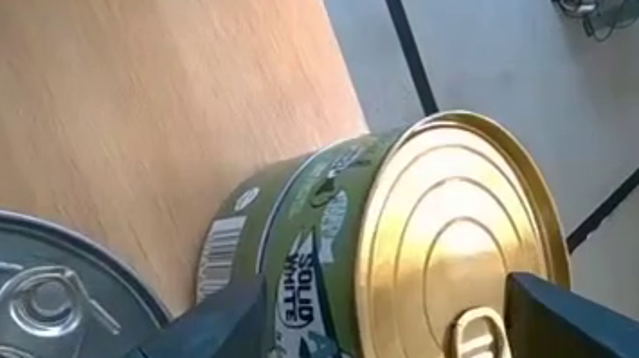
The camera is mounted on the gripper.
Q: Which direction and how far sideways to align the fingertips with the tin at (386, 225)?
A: About 0.1 centimetres left.
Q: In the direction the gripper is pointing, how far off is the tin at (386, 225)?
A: Approximately 1.8 centimetres.
